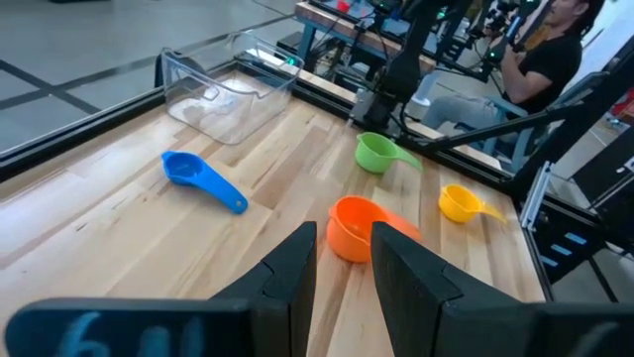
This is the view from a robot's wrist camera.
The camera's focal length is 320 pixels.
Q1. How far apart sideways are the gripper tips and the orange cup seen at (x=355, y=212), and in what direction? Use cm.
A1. right: 4.0 cm

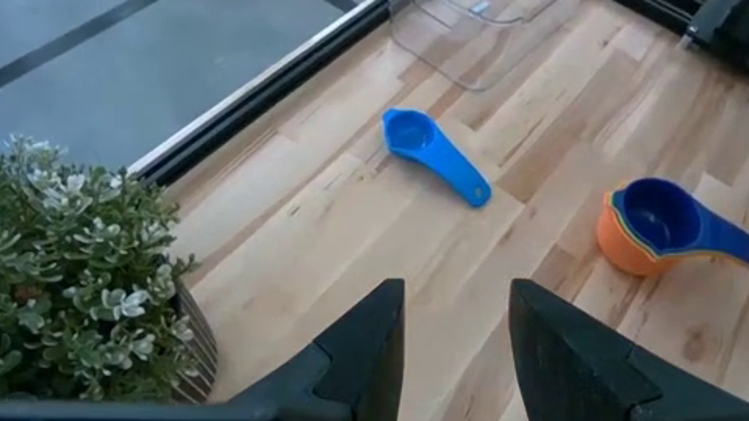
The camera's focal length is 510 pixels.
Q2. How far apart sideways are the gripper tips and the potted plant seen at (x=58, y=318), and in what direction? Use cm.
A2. left: 17.0 cm

